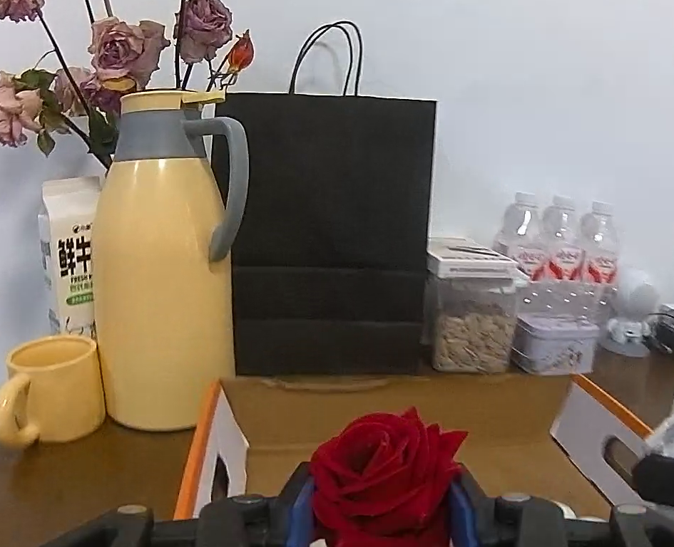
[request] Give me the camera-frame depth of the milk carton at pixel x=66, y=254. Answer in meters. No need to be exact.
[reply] The camera is 0.52 meters from the milk carton at pixel x=66, y=254.
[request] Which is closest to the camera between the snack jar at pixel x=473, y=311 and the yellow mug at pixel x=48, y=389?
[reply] It's the yellow mug.
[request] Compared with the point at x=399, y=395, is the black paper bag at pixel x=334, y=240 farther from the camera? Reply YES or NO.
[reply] YES
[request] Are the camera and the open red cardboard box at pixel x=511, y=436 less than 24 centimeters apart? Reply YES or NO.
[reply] NO
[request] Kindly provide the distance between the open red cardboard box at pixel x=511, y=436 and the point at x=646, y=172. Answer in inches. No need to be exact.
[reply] Estimated: 21 inches.
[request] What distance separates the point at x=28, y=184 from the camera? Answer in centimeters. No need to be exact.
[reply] It's 67 centimeters away.
